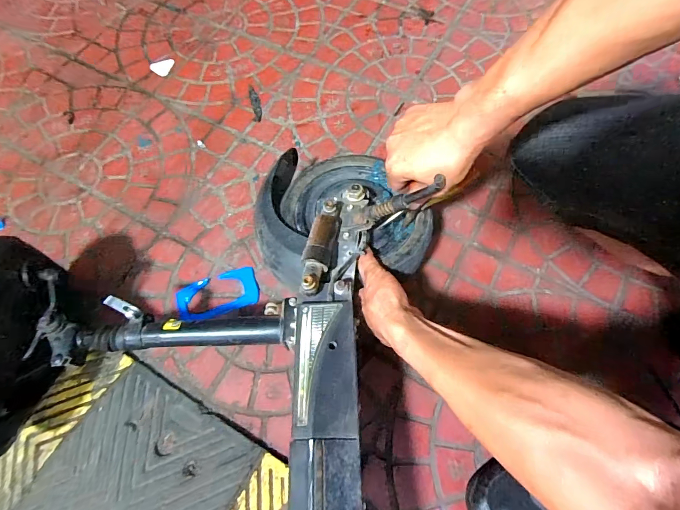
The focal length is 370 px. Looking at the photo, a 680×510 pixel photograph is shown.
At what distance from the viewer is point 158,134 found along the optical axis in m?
0.775

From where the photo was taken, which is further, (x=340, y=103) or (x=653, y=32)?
(x=340, y=103)

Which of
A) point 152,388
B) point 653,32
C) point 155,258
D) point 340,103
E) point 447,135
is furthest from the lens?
point 340,103

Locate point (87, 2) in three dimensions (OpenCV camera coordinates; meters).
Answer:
(-0.663, -0.662, 0.967)

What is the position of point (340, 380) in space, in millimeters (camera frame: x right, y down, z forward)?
(1, 130, 382)

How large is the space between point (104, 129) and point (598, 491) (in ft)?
3.141

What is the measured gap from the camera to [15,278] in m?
0.472

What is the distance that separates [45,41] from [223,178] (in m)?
0.637

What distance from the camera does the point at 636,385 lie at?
53.6 centimetres

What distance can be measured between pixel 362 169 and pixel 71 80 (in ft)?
2.448

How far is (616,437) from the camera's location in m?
0.243

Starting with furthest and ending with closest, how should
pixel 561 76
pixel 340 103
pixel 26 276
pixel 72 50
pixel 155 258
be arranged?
1. pixel 72 50
2. pixel 340 103
3. pixel 155 258
4. pixel 26 276
5. pixel 561 76

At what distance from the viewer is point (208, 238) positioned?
675mm

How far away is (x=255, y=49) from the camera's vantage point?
2.795 ft

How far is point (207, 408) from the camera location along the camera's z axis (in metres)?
0.554

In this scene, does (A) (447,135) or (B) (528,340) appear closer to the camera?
(A) (447,135)

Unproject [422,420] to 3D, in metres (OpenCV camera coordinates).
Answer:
(0.123, 0.244, 0.544)

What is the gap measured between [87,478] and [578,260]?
2.682 ft

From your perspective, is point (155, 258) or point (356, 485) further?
point (155, 258)

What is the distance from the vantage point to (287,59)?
0.846m

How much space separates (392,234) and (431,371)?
9.01 inches

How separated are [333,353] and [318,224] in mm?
159

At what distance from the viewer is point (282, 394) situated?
57.0 centimetres
